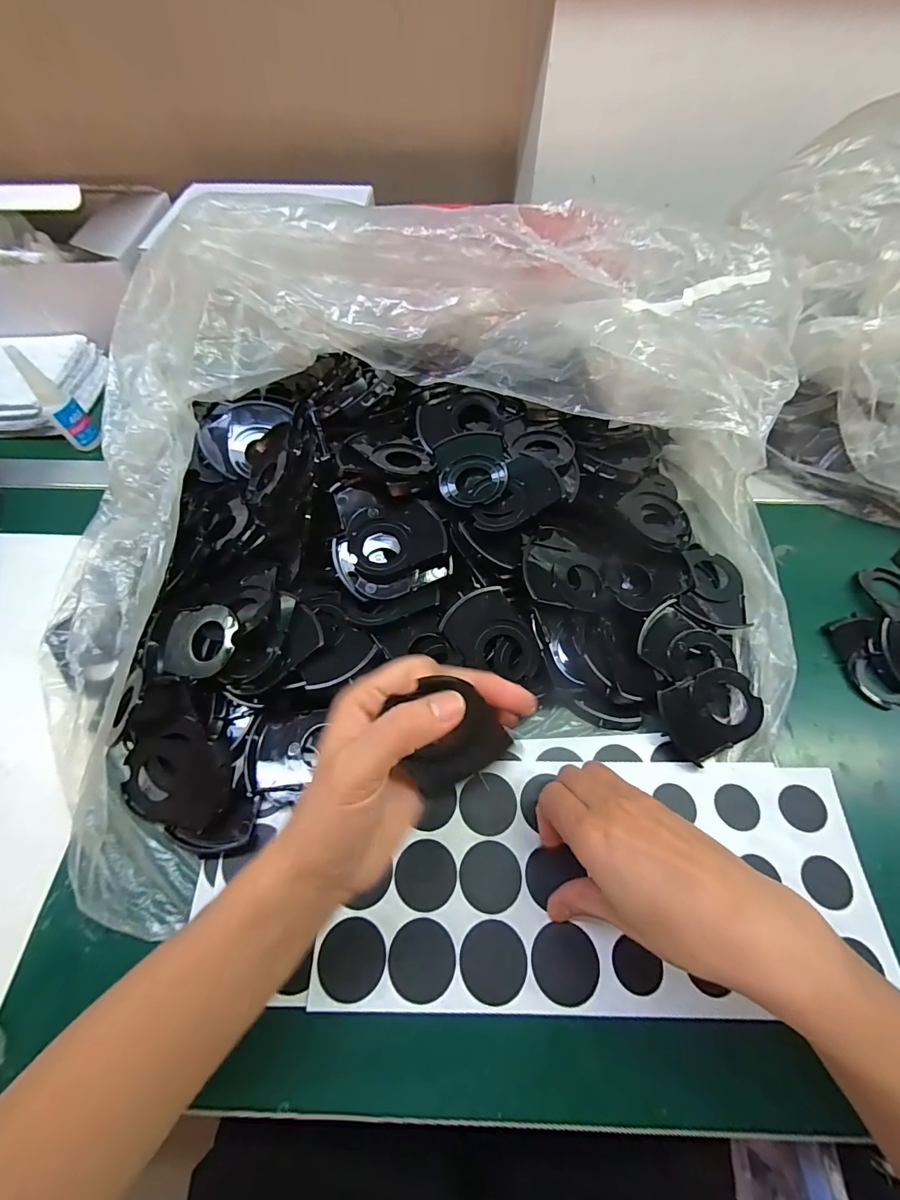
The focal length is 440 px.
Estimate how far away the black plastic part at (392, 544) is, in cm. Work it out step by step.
Edges: (332, 545), (449, 545)
True span ≈ 9.4 cm
Span in the image = 449 - 332 = 117 px
Distance from the camera = focal length * true span / span in the image = 440 * 9.4 / 117 = 35.4 cm
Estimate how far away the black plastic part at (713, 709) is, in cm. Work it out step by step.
Edges: (671, 742), (760, 698)
True span ≈ 7.5 cm
Span in the image = sqrt((760 - 671)^2 + (742 - 698)^2) = 99 px
Distance from the camera = focal length * true span / span in the image = 440 * 7.5 / 99 = 33.3 cm
